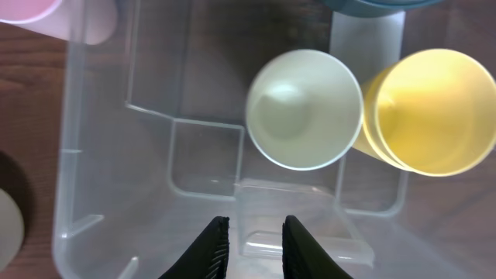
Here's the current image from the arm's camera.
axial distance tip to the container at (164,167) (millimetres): 143
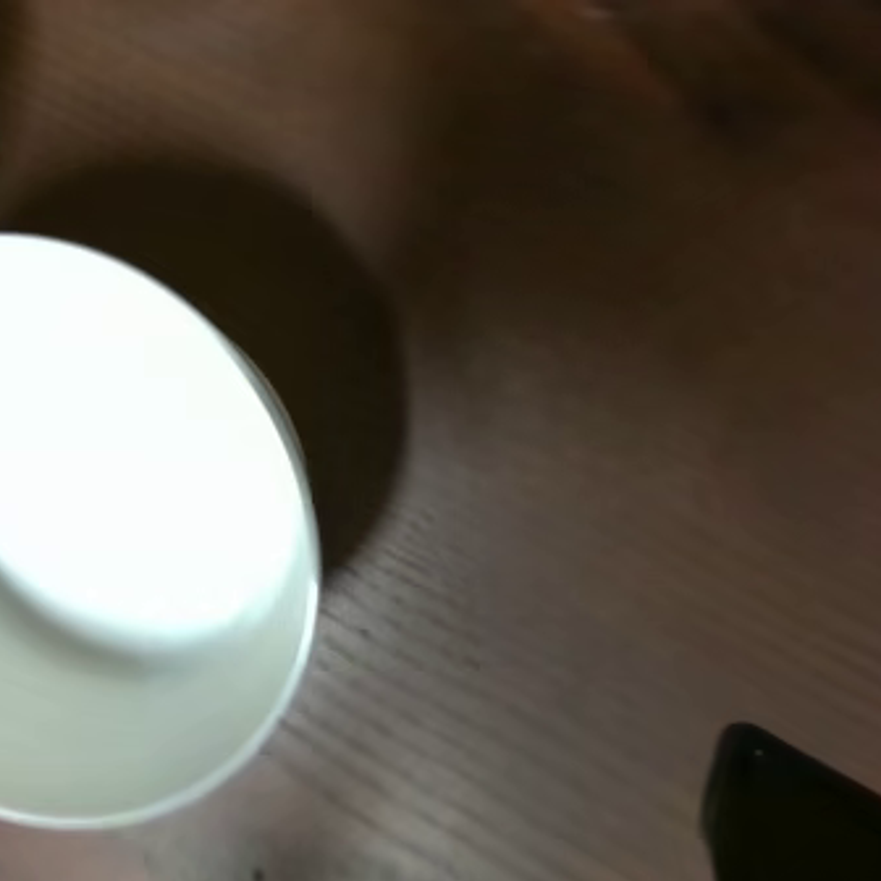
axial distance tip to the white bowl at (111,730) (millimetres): 79
